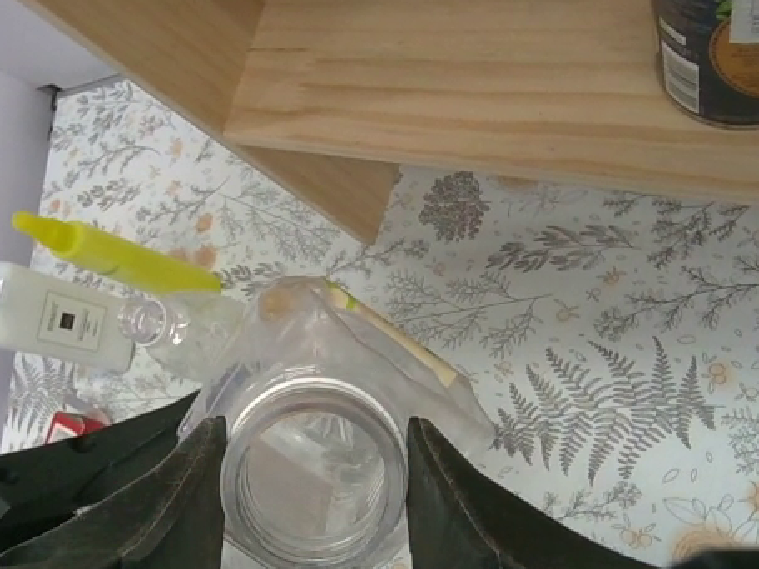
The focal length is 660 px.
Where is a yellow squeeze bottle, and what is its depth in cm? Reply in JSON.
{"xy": [120, 260], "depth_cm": 54.3}
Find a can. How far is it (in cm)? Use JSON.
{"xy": [756, 20], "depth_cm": 18.9}
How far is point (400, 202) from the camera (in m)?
0.566
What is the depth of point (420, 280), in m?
0.544
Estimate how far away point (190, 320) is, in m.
0.426
